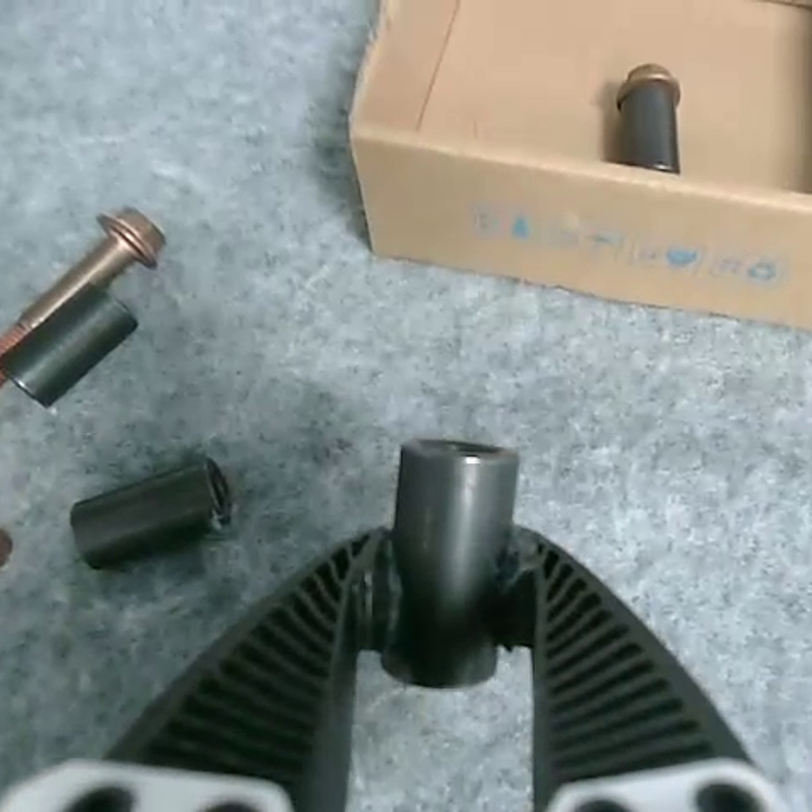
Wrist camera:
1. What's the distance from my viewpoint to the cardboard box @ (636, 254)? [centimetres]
20.8 cm.
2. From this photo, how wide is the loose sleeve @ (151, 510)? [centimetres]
1.8 cm.
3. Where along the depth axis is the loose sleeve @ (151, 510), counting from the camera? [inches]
7.2 in.
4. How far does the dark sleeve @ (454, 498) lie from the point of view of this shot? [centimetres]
11.4 cm.
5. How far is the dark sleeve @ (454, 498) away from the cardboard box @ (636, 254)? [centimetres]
11.8 cm.
